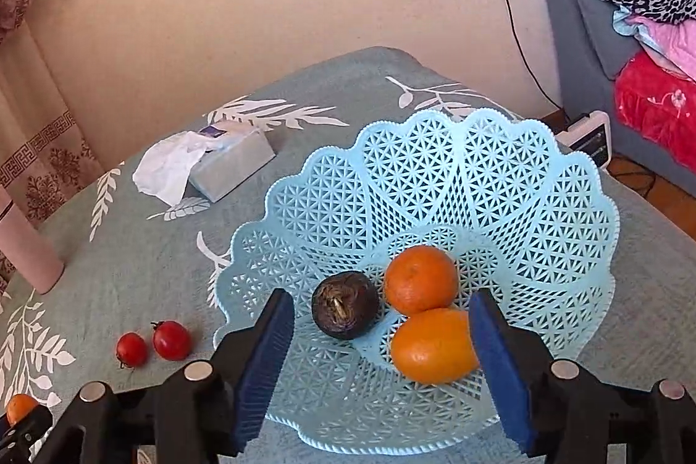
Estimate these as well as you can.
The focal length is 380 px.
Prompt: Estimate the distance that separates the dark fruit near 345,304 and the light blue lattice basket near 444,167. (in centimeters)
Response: Approximately 11.7 centimeters.

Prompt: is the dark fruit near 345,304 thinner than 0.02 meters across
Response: no

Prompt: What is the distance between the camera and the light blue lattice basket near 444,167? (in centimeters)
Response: Depth: 26.1 centimeters.

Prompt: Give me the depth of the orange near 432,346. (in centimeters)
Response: I'd estimate 16.1 centimeters.

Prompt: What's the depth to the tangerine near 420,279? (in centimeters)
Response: I'd say 18.9 centimeters.

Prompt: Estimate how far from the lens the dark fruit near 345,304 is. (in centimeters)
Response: About 20.4 centimeters from the camera.

